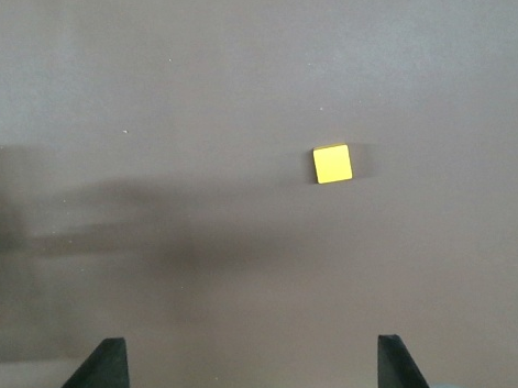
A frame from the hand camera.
The block located at [333, 165] is approximately 0.050 m in width.
The depth of the block located at [333, 165] is 0.625 m.
